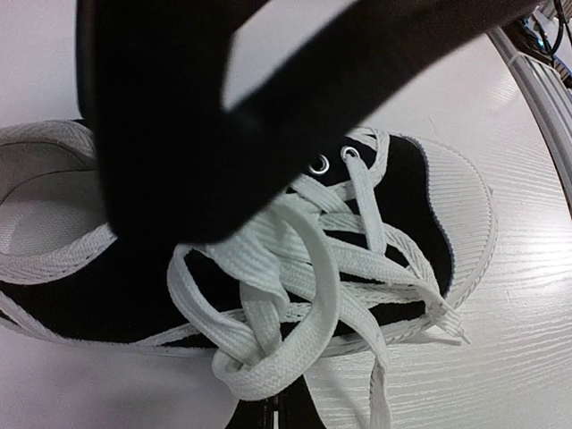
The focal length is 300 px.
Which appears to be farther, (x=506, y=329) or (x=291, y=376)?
(x=506, y=329)

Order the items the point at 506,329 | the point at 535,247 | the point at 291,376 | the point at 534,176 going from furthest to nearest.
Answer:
1. the point at 534,176
2. the point at 535,247
3. the point at 506,329
4. the point at 291,376

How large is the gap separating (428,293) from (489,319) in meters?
0.085

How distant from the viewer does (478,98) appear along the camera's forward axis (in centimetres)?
21.5

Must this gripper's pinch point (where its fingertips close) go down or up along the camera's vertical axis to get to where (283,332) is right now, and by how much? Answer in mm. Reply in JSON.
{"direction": "up", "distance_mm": 20}

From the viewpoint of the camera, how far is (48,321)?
69 mm

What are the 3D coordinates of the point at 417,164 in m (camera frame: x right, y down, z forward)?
(0.059, -0.019, 0.117)

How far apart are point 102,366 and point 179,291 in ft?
0.276

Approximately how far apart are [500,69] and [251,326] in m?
0.361

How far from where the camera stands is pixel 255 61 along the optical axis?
0.642ft

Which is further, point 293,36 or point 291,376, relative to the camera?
point 293,36

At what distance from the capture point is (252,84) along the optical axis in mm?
187

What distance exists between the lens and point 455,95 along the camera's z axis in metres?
0.210

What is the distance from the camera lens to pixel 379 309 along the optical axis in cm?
9.4

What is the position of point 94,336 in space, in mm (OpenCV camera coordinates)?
(-55, 38, 74)

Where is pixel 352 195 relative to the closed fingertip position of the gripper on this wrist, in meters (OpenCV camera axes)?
(0.026, -0.058, 0.008)

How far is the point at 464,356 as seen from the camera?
127 millimetres

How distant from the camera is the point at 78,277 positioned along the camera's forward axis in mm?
69

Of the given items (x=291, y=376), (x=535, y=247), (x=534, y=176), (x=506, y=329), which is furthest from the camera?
(x=534, y=176)

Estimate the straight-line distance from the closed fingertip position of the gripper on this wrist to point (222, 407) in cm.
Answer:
4.3

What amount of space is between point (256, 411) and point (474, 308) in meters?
0.138

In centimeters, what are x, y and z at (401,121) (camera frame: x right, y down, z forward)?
(8.3, -5.9, 18.7)

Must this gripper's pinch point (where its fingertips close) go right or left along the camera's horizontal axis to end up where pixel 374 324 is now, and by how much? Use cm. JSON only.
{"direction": "right", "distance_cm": 3.2}

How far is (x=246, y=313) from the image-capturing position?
76 millimetres

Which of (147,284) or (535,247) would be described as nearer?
(147,284)

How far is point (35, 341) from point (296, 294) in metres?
0.134

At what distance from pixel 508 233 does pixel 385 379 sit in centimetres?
12.8
